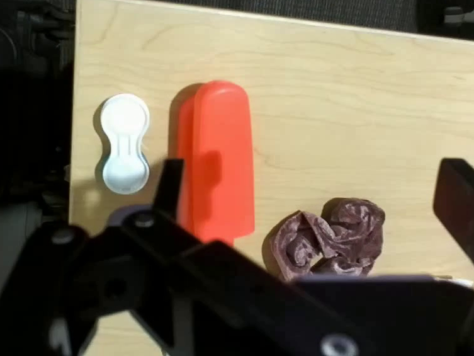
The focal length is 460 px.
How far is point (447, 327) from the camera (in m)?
0.08
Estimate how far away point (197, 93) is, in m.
0.28
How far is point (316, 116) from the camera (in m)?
0.34
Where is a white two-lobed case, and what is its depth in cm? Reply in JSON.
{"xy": [125, 146], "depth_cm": 29.9}
